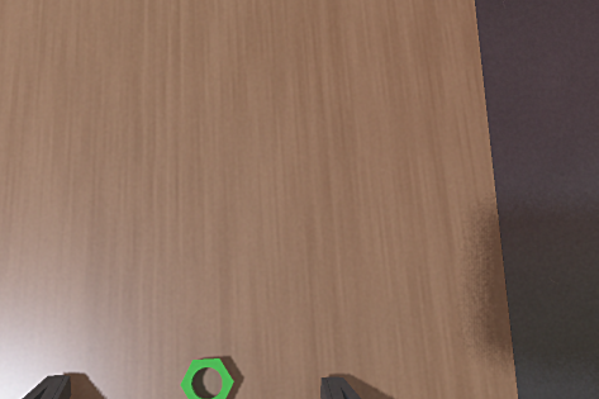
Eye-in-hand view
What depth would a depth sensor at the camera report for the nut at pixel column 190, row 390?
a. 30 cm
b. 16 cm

b. 16 cm

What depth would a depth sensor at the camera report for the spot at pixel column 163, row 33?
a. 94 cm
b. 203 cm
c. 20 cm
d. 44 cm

c. 20 cm

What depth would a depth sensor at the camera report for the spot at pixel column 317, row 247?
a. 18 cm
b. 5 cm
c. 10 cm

a. 18 cm

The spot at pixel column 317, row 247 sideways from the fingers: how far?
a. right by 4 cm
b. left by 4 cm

a. right by 4 cm

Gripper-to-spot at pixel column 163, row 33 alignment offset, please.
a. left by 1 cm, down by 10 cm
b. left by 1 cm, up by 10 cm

b. left by 1 cm, up by 10 cm

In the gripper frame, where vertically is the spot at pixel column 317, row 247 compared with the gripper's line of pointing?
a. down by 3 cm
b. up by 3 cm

b. up by 3 cm

